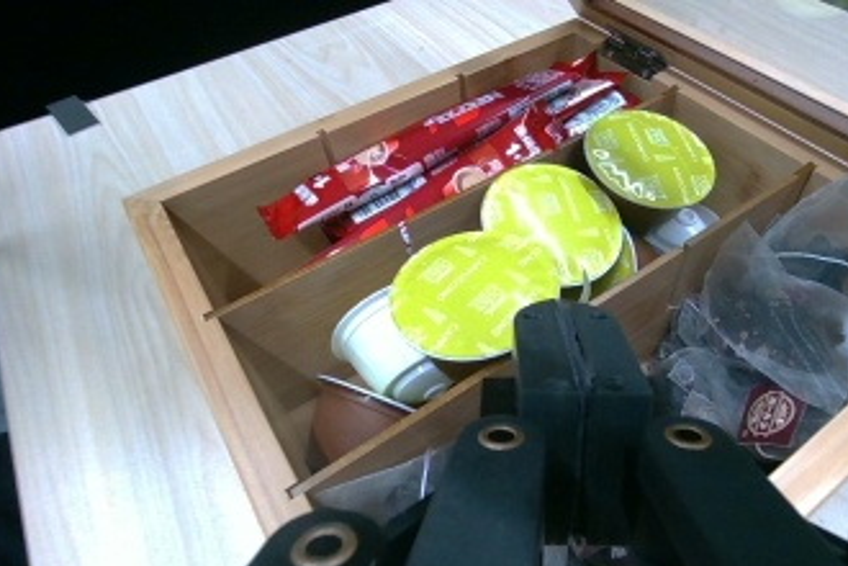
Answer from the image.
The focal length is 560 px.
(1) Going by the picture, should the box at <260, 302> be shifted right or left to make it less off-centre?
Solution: Right
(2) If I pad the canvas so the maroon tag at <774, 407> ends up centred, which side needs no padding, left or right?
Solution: Left
